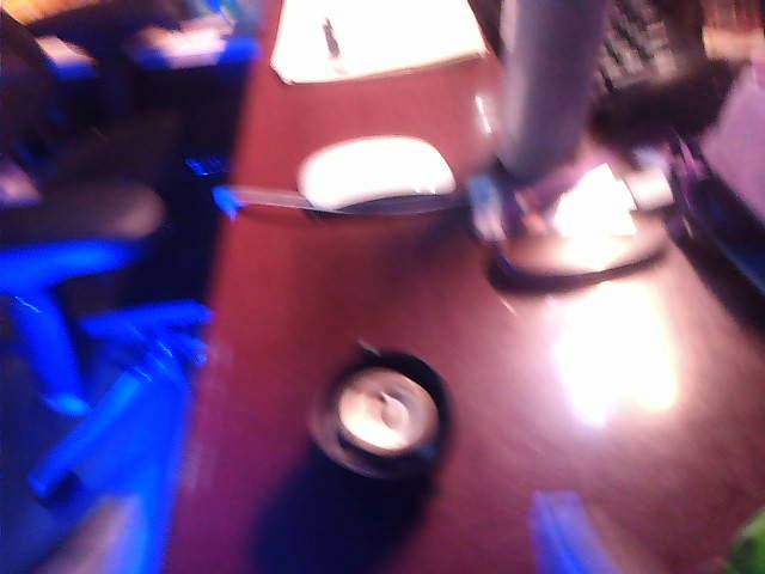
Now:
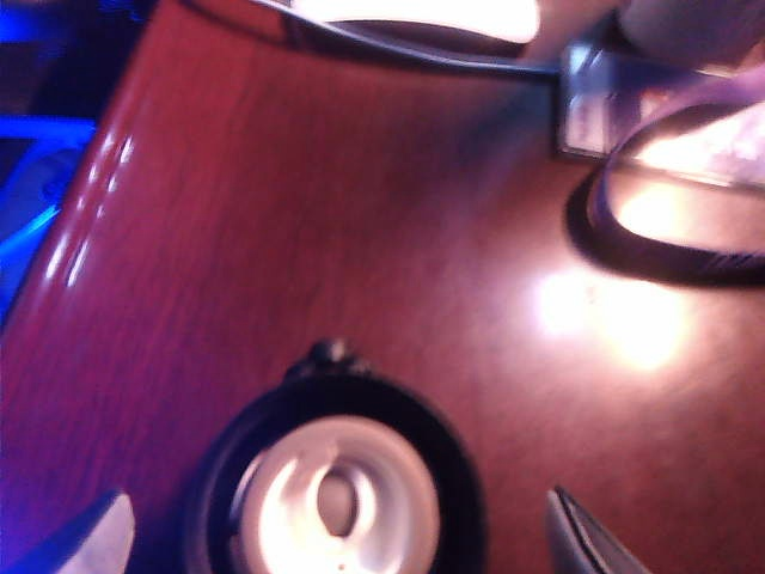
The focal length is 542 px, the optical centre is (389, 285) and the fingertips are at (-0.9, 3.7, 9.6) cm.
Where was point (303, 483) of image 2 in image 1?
[371, 405]
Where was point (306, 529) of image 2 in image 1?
[377, 424]
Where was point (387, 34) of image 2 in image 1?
[369, 207]
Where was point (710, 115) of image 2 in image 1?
[555, 195]
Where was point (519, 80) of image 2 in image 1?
[450, 213]
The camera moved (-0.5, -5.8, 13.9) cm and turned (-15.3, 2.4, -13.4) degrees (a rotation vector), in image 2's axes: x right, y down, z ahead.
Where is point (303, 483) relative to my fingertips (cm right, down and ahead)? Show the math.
Match in image 1: (371, 405)
Lens distortion: small
Without the rotation = (371, 405) rotated by (15.3, -2.4, 13.4) degrees = (339, 250)
Parallax in y = 250 - 483 = -233 px
Pixels from centre = 250 - 285 = -35 px
Depth = (focal length · move down - pixels from centre · move ahead) / parallax = (542 · (-5.8) - (-35) · 13.9) / (-233) = (-3143.6 - (-486.5)) / (-233) = -2657.1 / (-233) = 11.4 cm
Right of the camera = (x - centre x) · depth / focal length = (303 - 389) · 11.4 / 542 = -1.8 cm
Down from the camera = (y - centre y) · depth / focal length = (483 - 285) · 11.4 / 542 = 4.2 cm
Offset = (right, down, depth) - fingertips = (-1.8, 4.2, 11.4) - (-0.9, 3.7, 9.6) = (-0.9, 0.5, 1.8) cm
Between the fingers? maybe
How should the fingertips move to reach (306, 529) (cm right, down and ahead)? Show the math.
Match in image 1: (377, 424)
Lens distortion: small
Without the rotation = (377, 424) rotated by (15.3, -2.4, 13.4) degrees = (341, 269)
Parallax in y = 269 - 529 = -260 px
Pixels from centre = 269 - 285 = -16 px
Depth = (focal length · move down - pixels from centre · move ahead) / parallax = (542 · (-5.8) - (-16) · 13.9) / (-260) = (-3143.6 - (-222.4)) / (-260) = -2921.2 / (-260) = 11.2 cm
Right of the camera = (x - centre x) · depth / focal length = (306 - 389) · 11.2 / 542 = -1.7 cm
Down from the camera = (y - centre y) · depth / focal length = (529 - 285) · 11.2 / 542 = 5.0 cm
Offset = (right, down, depth) - fingertips = (-1.7, 5.0, 11.2) - (-0.9, 3.7, 9.6) = (-0.8, 1.3, 1.6) cm
Between the fingers? no
